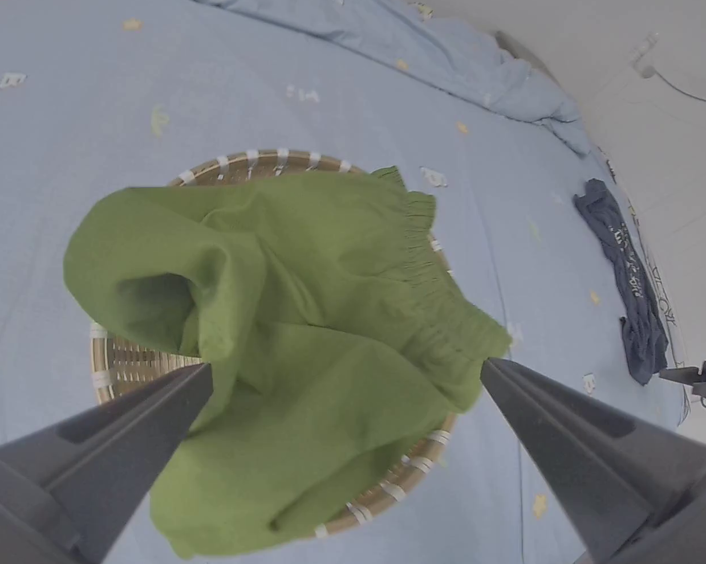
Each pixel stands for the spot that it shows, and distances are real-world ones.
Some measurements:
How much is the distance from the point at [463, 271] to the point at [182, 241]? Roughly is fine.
0.34 meters
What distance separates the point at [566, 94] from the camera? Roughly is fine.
0.76 meters
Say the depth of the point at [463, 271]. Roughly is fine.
0.38 meters
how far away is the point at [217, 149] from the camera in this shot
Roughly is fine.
0.28 meters
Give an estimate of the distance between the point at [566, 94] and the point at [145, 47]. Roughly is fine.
1.21 meters
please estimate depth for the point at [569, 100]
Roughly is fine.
0.75 meters
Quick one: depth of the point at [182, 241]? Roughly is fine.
0.12 meters
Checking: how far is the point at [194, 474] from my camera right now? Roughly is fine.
0.12 meters
